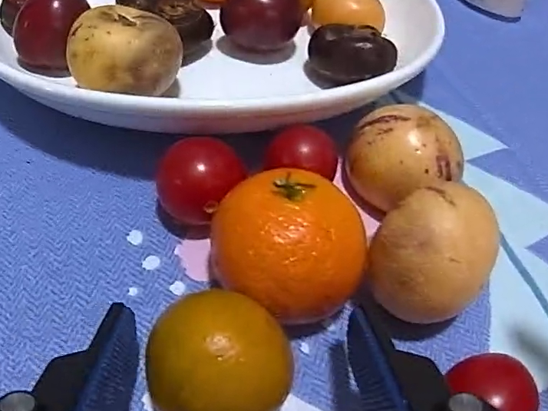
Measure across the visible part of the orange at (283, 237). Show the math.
True span ≈ 4.4 cm
Endpoints: (223, 200), (358, 284)
Span in pixels = √((358 - 223)² + (284 - 200)²) = 159 px
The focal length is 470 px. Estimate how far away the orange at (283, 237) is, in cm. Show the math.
Distance from the camera = focal length · true span / span in pixels = 470 · 4.4 / 159 = 13.0 cm
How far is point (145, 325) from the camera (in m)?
0.14
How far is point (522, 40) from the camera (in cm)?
29.9
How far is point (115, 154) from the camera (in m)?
0.19
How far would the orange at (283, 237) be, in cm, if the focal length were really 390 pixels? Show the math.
Distance from the camera = focal length · true span / span in pixels = 390 · 4.4 / 159 = 10.8 cm
